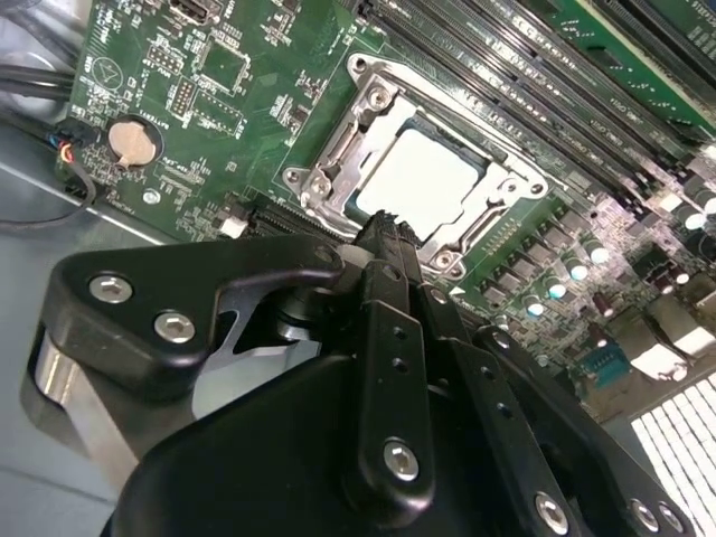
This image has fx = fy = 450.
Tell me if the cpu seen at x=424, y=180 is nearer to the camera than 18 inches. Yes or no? yes
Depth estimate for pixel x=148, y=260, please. The estimated depth of pixel x=148, y=260 from the camera is 3.1 inches.
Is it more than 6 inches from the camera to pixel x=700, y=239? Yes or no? yes
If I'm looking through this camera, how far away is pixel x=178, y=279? From the viewpoint of this photo, pixel x=178, y=279 is 3.1 inches away.
